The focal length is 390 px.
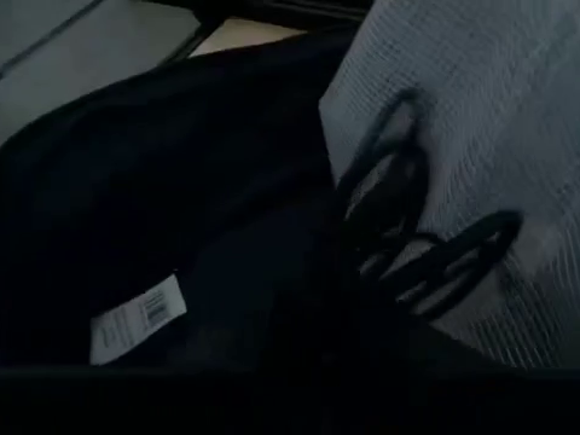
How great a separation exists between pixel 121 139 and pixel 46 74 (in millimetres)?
2073

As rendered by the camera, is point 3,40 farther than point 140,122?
Yes

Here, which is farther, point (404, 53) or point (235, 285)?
point (235, 285)

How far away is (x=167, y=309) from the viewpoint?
0.683ft

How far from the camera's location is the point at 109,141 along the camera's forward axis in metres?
0.191

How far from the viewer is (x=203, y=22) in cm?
41.1

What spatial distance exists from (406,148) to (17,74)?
2301 millimetres

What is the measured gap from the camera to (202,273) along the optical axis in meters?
0.218

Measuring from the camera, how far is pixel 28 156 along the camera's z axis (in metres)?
0.171

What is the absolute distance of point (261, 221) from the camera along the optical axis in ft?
0.766

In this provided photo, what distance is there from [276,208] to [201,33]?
265 mm

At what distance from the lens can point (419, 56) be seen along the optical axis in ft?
0.446

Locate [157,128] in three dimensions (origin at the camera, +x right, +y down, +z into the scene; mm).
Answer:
(-69, -46, 201)

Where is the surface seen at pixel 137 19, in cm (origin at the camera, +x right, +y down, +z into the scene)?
(-82.4, -106.2, 205.5)

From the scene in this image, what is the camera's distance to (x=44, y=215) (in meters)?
0.175

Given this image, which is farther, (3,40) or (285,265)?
(3,40)

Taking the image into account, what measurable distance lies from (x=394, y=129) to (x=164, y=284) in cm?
14.6
